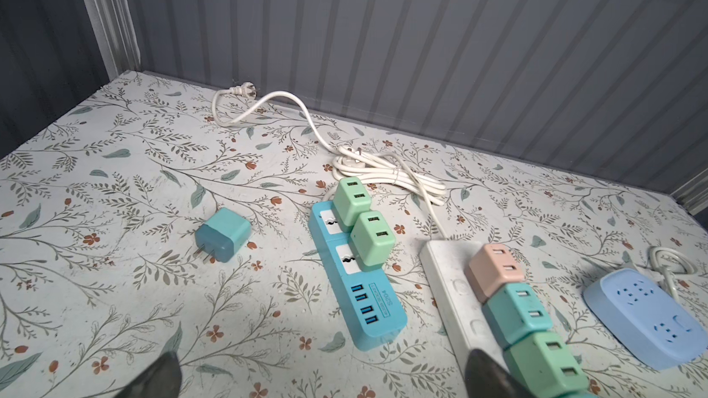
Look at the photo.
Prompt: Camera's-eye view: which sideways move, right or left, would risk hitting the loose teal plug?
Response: Left

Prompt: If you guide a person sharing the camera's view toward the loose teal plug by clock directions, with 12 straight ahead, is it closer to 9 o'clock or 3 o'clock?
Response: 9 o'clock

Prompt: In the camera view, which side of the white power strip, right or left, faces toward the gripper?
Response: Left

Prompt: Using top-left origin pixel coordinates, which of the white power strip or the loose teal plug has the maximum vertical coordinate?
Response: The white power strip

